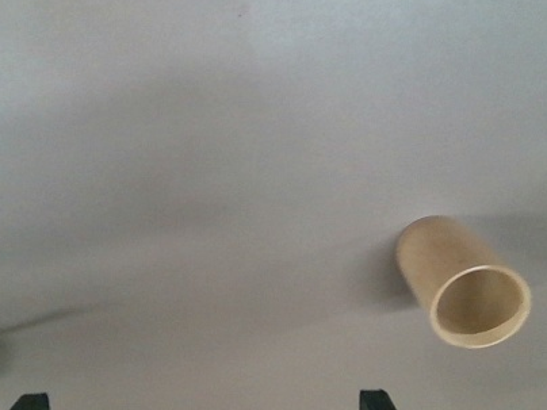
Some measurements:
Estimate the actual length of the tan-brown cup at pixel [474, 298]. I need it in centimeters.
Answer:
Roughly 14.2 cm.
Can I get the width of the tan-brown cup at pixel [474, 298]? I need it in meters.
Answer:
roughly 0.078 m
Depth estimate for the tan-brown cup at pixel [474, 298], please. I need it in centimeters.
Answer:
I'd say 50.6 cm.
